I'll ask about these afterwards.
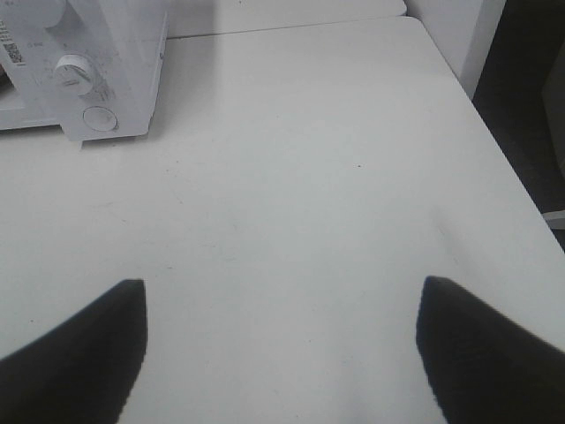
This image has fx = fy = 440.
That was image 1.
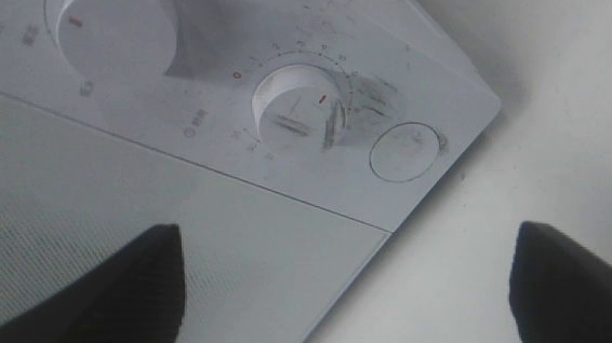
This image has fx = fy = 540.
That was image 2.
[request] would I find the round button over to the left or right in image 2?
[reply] Right.
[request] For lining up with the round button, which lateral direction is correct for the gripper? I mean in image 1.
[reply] Left.
